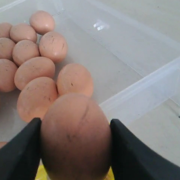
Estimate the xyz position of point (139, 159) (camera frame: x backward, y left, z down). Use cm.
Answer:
(-7.7, -2.0, 2.7)

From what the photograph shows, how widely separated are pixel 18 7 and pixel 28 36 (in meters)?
0.100

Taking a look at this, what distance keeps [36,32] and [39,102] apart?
0.186 m

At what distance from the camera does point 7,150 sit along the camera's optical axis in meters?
0.078

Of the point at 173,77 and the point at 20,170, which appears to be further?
the point at 173,77

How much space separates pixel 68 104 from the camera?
0.325 feet

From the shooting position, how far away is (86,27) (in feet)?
1.109

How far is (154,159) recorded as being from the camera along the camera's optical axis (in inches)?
3.05

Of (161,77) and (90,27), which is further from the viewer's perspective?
(90,27)

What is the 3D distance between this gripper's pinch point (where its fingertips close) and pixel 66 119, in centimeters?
3.0

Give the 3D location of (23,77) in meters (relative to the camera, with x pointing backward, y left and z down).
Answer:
(-0.230, 0.085, -0.016)

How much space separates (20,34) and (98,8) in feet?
0.457

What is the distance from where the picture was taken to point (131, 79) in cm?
25.1

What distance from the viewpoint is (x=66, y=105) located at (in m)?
0.099

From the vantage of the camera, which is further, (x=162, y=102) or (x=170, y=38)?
(x=170, y=38)

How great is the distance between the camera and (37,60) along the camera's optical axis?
0.791ft

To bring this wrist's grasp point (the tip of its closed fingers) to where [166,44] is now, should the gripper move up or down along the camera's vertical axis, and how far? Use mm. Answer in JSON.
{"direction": "up", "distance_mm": 70}

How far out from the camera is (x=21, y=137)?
9.0 cm

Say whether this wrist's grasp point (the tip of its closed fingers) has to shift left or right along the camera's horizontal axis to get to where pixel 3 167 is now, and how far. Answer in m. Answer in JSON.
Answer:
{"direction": "left", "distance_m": 0.022}

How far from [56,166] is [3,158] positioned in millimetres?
28

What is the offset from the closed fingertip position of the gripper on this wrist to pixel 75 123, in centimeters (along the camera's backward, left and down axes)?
(2.8, -0.2, -1.0)

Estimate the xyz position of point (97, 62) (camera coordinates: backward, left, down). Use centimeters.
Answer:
(-28.6, -1.1, -4.2)

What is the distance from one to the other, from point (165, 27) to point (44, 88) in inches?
9.18

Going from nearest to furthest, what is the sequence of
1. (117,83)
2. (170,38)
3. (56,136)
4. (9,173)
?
(9,173)
(56,136)
(117,83)
(170,38)

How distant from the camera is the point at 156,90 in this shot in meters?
0.176

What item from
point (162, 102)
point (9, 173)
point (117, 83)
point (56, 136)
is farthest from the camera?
point (117, 83)

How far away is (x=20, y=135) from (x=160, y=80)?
0.124 meters
